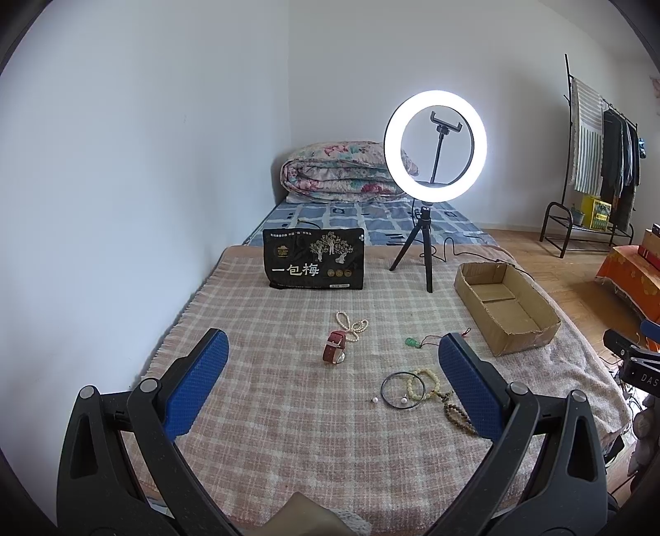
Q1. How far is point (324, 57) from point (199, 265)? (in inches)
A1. Roughly 64.3 in.

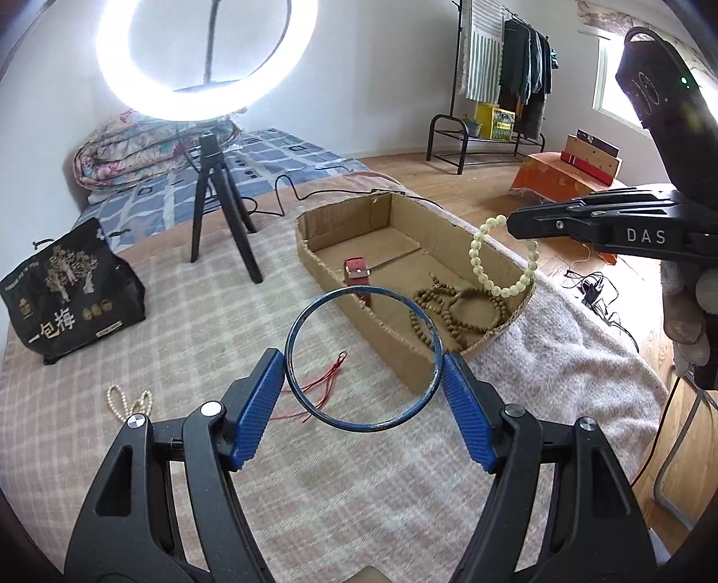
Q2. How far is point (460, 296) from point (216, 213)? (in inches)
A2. Roughly 18.3 in.

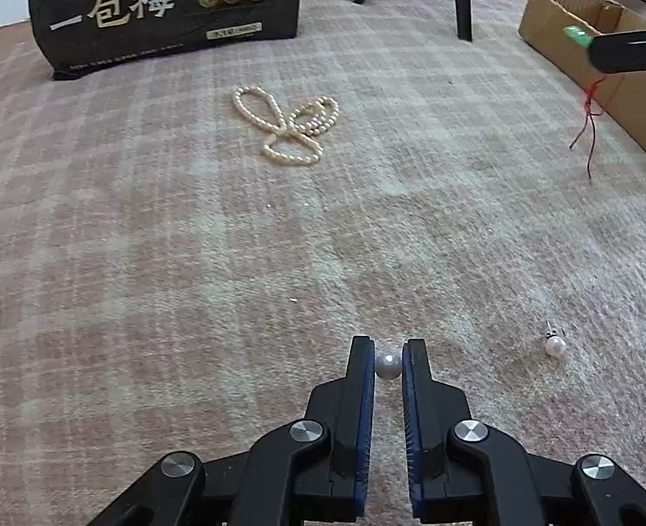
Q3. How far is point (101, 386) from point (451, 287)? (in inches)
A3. Roughly 6.1 in.

